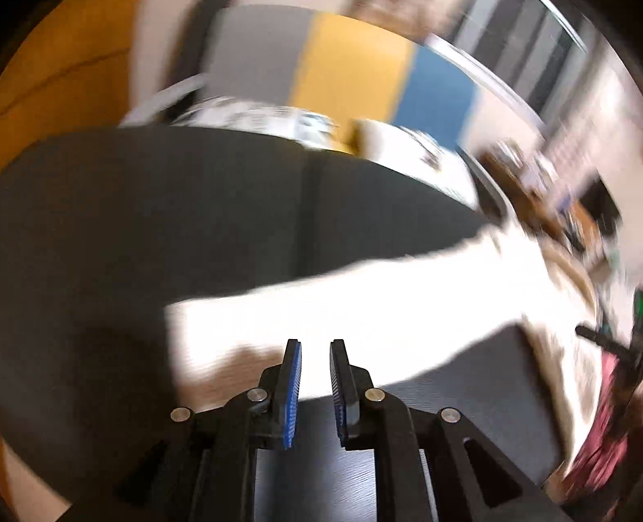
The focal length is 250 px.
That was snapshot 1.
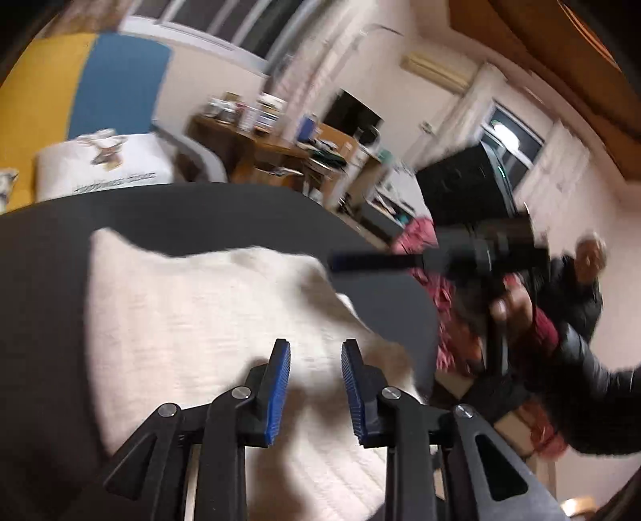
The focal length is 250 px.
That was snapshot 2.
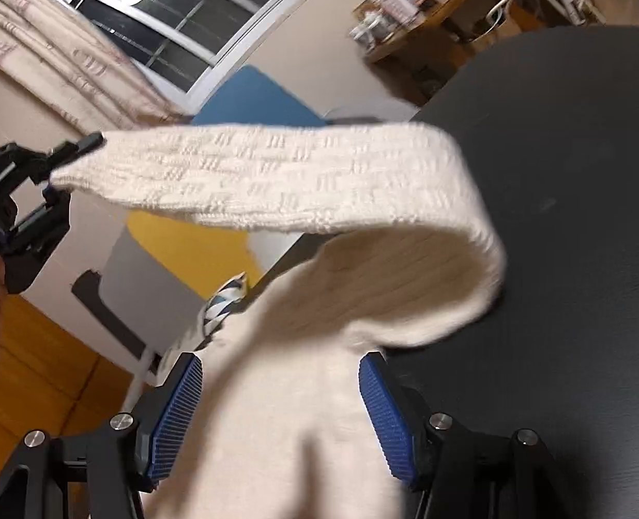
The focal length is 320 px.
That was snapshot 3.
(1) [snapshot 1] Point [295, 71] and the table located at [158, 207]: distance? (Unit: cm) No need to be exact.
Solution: 85cm
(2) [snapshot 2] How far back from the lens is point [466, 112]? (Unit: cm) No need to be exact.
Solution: 189cm
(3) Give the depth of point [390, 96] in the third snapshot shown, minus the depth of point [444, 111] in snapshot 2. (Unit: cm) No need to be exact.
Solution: -86cm
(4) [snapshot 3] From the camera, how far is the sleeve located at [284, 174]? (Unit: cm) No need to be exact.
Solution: 17cm
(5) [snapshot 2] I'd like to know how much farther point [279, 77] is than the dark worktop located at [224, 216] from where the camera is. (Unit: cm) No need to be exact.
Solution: 81cm
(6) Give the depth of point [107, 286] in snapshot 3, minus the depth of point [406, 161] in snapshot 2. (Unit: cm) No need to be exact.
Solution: -140cm
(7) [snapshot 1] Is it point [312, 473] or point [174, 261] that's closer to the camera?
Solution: point [312, 473]
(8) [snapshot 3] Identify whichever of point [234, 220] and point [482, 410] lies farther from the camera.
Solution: point [234, 220]
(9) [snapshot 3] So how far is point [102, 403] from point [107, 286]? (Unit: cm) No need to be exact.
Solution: 68cm
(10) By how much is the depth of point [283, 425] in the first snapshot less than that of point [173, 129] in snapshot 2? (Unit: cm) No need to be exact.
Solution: 66cm
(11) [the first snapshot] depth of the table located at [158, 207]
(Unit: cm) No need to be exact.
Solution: 24cm
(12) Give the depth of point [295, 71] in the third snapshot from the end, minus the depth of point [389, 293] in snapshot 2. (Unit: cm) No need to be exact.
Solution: 28cm
